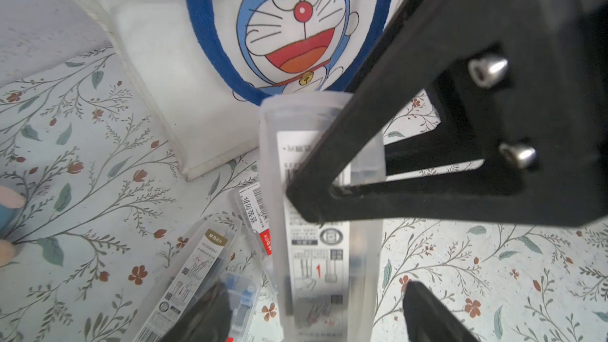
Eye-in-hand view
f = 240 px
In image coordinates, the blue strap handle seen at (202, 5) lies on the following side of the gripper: left.
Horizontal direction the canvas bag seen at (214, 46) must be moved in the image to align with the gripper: right.
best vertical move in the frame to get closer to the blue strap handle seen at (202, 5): up
